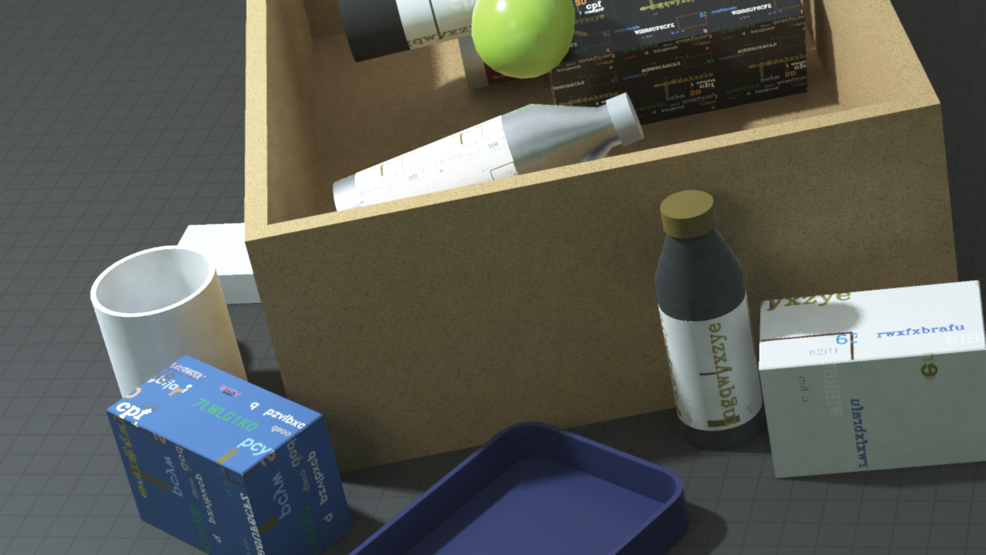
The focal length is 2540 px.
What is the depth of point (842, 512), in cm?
141.0
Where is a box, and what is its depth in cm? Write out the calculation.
Location: (229, 464)
Edges: (107, 414), (351, 521)
Apparent size = √((351 - 107)² + (521 - 414)²) = 266 px
Actual size ≈ 15.5 cm
Depth = focal length × actual size / apparent size = 2540 × 15.5 / 266 = 148.0 cm
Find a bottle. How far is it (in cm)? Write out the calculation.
Location: (706, 328)
Edges: (662, 327), (749, 313)
Apparent size = √((749 - 662)² + (327 - 313)²) = 88 px
Actual size ≈ 5.0 cm
Depth = focal length × actual size / apparent size = 2540 × 5.0 / 88 = 144.3 cm
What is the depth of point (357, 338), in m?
1.479
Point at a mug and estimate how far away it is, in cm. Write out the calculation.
Location: (169, 327)
Edges: (105, 341), (226, 307)
Apparent size = √((226 - 105)² + (341 - 307)²) = 126 px
Actual size ≈ 7.7 cm
Depth = focal length × actual size / apparent size = 2540 × 7.7 / 126 = 155.2 cm
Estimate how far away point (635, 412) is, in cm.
152.2
